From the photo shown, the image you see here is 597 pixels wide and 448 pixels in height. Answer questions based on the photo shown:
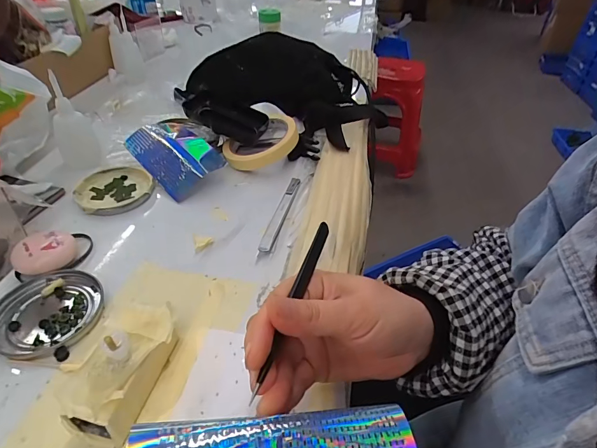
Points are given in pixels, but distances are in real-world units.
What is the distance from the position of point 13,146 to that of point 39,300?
0.745 feet

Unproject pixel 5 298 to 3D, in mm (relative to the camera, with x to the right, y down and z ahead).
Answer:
(-238, 60, 301)

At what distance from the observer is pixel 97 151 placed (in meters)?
0.455

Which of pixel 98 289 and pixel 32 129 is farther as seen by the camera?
pixel 32 129

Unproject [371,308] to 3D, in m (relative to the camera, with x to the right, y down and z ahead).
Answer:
(0.041, 0.048, 0.210)

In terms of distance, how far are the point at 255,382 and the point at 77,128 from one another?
0.392m

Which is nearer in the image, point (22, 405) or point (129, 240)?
point (22, 405)

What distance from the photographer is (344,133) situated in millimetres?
530

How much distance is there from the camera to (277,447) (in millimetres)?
159

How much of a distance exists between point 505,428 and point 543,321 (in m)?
0.070

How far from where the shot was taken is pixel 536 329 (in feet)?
0.740

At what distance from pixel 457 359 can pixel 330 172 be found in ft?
0.872

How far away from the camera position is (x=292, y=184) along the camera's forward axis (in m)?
0.436

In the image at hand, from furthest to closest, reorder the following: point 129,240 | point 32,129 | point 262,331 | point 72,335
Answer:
point 32,129 > point 129,240 > point 72,335 > point 262,331

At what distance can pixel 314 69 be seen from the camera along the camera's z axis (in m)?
0.581

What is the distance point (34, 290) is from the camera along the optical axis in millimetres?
310

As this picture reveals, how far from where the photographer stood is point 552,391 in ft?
0.664

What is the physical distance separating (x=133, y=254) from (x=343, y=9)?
1.781 meters

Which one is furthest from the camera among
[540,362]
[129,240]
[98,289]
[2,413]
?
[129,240]

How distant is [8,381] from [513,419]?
0.328 m

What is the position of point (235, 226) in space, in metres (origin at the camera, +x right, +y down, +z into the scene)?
(-0.064, 0.003, 0.380)

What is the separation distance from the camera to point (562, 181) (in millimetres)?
269

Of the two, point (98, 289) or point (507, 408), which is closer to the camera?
point (507, 408)
